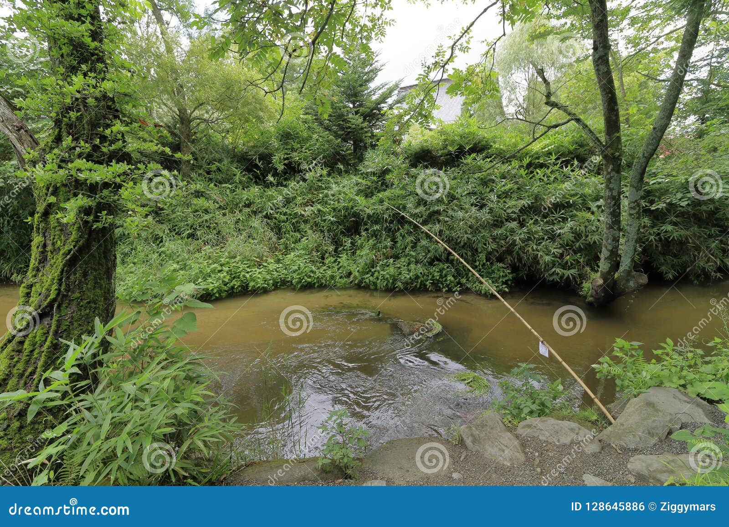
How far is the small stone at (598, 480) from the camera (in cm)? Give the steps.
Edge pixels: (582, 481), (610, 482)
True size: about 14.8 cm
Size in pixels = sqrt((610 - 582)^2 + (482 - 481)^2) = 28 px
Focal length: about 330 px
Depth = focal length * true size / size in pixels = 330 * 14.8 / 28 = 174.4 cm
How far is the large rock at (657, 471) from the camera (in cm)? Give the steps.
Edge pixels: (631, 473), (695, 470)
True size: about 34.3 cm
Size in pixels = sqrt((695 - 631)^2 + (473 - 470)^2) = 64 px
Depth = focal length * true size / size in pixels = 330 * 34.3 / 64 = 176.9 cm
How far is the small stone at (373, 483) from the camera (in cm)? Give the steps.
Edge pixels: (364, 482), (386, 482)
True size: about 12.6 cm
Size in pixels = 386 - 364 = 22 px
Depth = focal length * true size / size in pixels = 330 * 12.6 / 22 = 189.0 cm
